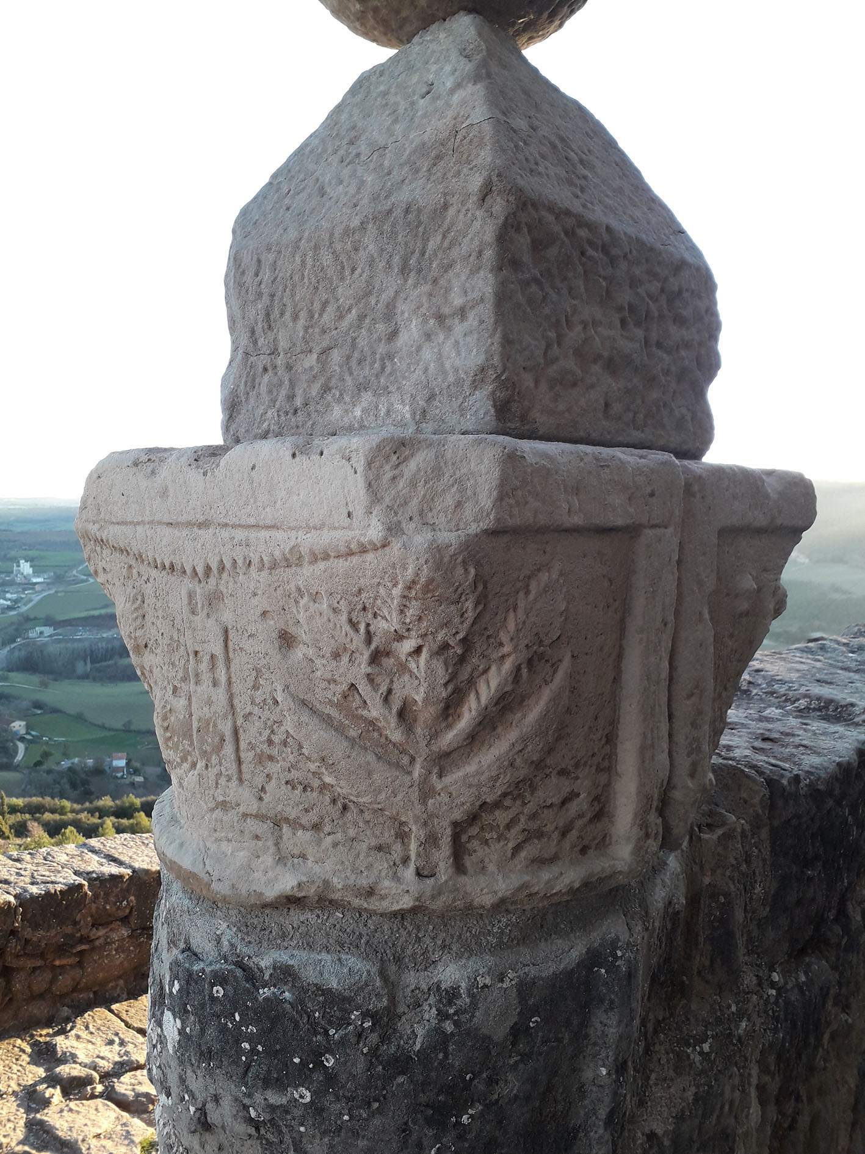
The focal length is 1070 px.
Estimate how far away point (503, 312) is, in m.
0.727
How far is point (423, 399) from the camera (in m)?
0.763
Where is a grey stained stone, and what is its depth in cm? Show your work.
Location: (469, 269)
Edge pixels: (237, 231), (714, 311)
Size in pixels = √((714 - 237)² + (311 - 231)²) = 484 px
Actual size ≈ 36.1 cm
Distance from the camera = focal length × actual size / size in pixels = 1070 × 36.1 / 484 = 79.8 cm
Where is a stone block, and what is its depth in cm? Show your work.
Location: (430, 654)
Edge pixels: (142, 678), (765, 626)
Size in pixels = √((765 - 142)² + (678 - 626)²) = 625 px
Actual size ≈ 44.8 cm
Distance from the camera = focal length × actual size / size in pixels = 1070 × 44.8 / 625 = 76.7 cm
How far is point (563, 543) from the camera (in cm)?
72.8
